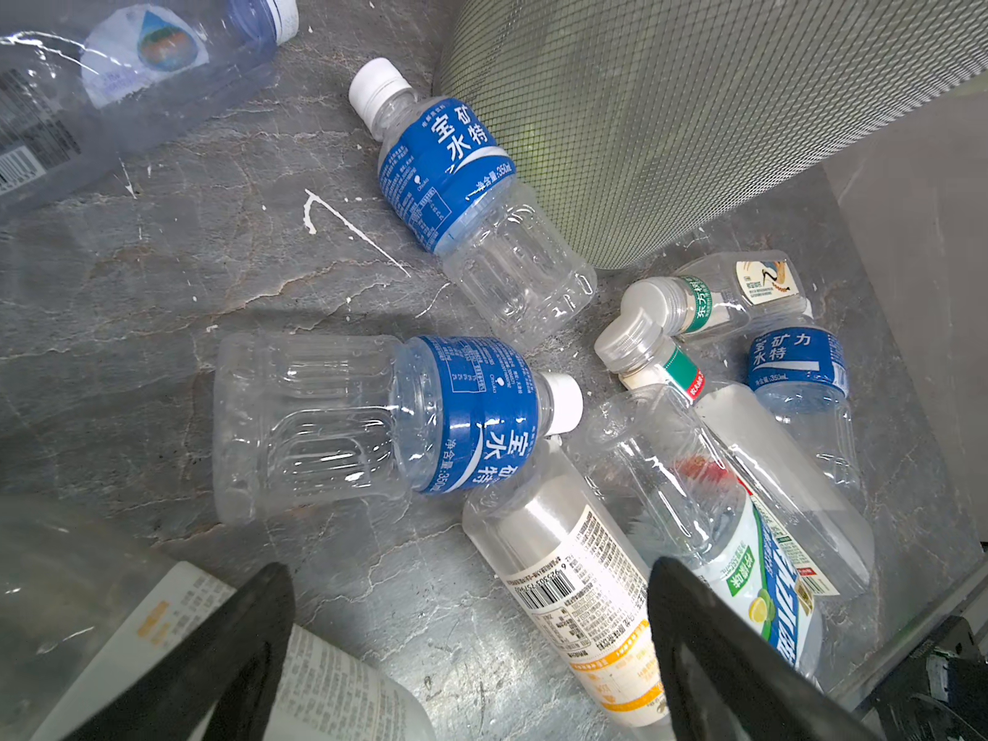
> Judging by the camera image, is 'the gripper is not to the right of the beige-orange label located at (582, 593)' true or false?
A. false
B. true
B
> If this photo were turned upside down, which would then appear higher in it: the white-labelled bottle located at (541, 528) or the blue-labelled bottle located at (471, 212)?
A. the white-labelled bottle
B. the blue-labelled bottle
A
